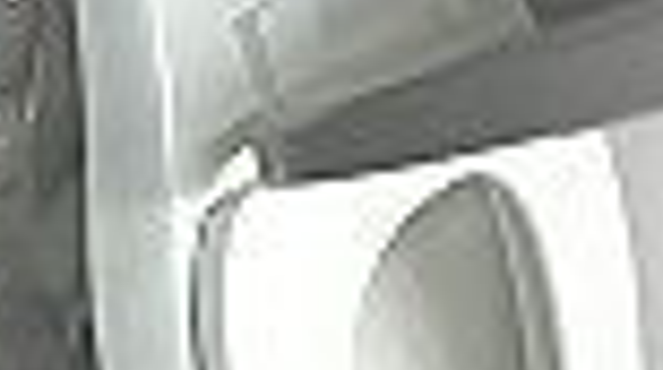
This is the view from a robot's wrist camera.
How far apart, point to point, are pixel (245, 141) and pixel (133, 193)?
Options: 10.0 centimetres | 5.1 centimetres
5.1 centimetres
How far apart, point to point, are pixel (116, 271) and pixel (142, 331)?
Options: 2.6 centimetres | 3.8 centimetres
2.6 centimetres
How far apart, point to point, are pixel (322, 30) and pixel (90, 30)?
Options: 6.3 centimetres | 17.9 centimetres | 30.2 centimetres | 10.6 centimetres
10.6 centimetres
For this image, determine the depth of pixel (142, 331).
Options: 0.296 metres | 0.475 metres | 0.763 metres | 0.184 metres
0.296 metres
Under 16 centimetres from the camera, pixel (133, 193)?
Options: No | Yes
No
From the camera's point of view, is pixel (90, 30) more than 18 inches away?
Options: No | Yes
No
